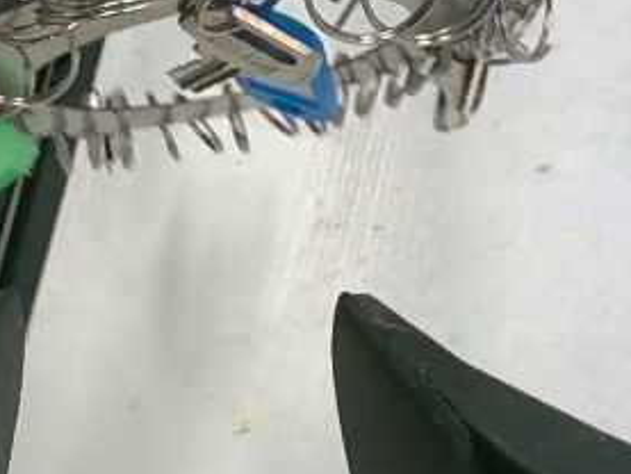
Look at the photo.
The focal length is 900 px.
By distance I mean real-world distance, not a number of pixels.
### Quick check: how far is point x=55, y=443 from point x=609, y=99?
0.313 metres

### Under 0.2 metres from the camera, point x=502, y=445? True or false?
true

### i need the depth for point x=103, y=19
0.144 metres

### How long would a straight line from point x=618, y=42 to point x=42, y=14 be?
0.382 metres

